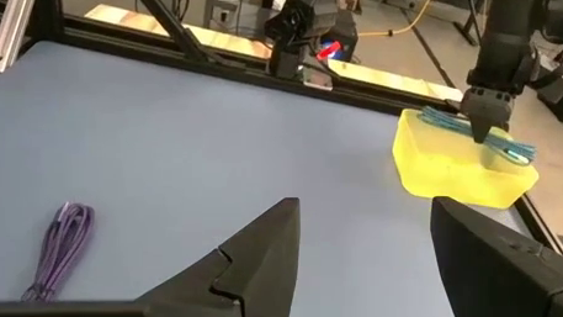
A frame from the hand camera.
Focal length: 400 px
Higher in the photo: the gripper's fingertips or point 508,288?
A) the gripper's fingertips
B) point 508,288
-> A)
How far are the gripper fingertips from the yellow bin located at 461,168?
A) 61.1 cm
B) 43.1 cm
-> B)
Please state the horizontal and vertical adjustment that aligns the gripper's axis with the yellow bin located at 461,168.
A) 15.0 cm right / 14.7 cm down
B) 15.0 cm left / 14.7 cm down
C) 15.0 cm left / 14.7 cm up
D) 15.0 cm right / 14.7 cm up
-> A)
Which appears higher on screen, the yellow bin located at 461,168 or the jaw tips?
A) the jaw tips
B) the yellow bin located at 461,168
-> B)
